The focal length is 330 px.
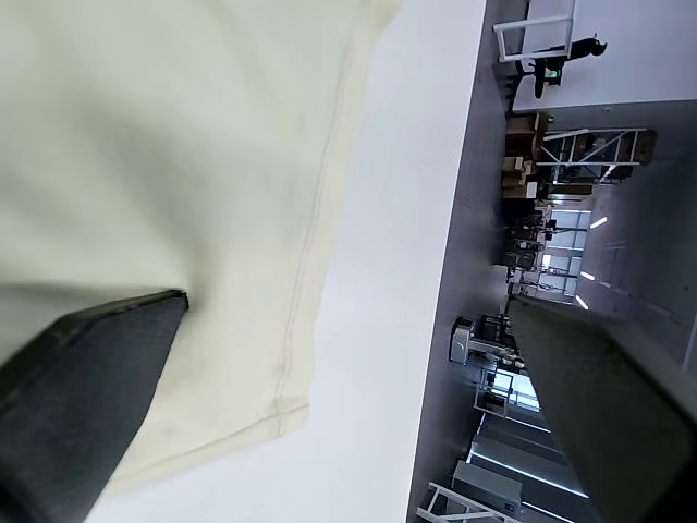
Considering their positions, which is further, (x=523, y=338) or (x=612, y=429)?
(x=523, y=338)

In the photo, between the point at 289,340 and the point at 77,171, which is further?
the point at 289,340

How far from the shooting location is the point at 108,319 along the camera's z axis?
0.061 m

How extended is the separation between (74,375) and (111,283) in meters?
0.032

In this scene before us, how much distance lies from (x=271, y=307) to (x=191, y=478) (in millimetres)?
62

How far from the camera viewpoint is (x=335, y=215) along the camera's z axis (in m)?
0.158

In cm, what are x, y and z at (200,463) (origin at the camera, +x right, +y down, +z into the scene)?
(-4.9, 6.2, 11.1)

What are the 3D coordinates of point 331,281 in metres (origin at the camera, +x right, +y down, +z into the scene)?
(-0.008, 0.001, 0.164)

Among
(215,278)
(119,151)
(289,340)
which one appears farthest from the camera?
(289,340)

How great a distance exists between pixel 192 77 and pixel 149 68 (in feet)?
0.036

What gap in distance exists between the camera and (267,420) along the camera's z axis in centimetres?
13.8

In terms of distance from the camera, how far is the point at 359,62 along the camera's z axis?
156mm

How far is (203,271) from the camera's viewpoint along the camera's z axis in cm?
9.9

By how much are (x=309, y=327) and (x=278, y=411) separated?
39mm

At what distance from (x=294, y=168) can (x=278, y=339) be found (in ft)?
0.225

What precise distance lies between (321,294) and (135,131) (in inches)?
3.88

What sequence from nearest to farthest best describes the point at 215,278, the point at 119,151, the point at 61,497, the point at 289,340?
the point at 61,497 → the point at 119,151 → the point at 215,278 → the point at 289,340

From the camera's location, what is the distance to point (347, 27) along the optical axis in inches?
5.66

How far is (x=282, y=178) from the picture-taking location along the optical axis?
4.80 inches

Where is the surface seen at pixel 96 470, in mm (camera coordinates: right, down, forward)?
(-47, 35, 61)

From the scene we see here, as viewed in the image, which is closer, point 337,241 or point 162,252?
point 162,252

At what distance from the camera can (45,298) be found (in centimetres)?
6.9

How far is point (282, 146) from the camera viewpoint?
0.119 meters
